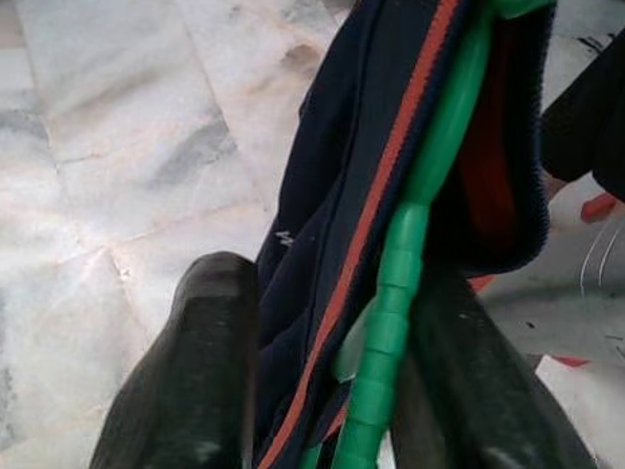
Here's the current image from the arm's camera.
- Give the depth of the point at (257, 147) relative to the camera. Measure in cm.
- 101 centimetres.
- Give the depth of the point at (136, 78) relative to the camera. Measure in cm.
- 104 centimetres.
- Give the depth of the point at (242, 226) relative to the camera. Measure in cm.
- 94 centimetres.
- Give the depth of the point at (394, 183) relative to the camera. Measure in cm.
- 7 centimetres.
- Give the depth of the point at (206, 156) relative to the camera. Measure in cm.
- 99 centimetres.
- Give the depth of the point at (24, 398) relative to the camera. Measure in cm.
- 76 centimetres.
